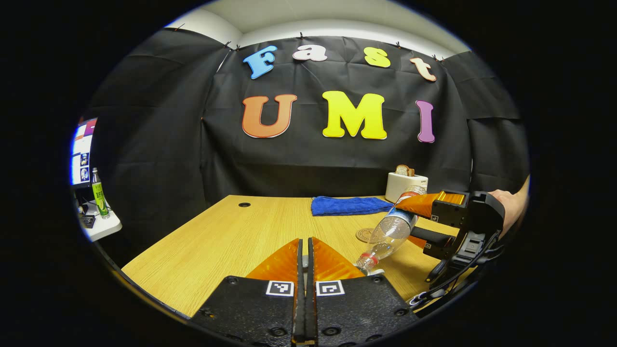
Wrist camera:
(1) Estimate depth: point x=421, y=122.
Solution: about 651 mm
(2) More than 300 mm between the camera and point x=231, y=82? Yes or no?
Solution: yes
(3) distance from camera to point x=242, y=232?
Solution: about 386 mm
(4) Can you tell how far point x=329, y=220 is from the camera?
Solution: about 502 mm
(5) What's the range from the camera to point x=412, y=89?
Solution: about 636 mm
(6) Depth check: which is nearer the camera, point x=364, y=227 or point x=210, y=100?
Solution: point x=364, y=227
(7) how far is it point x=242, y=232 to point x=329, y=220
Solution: about 286 mm
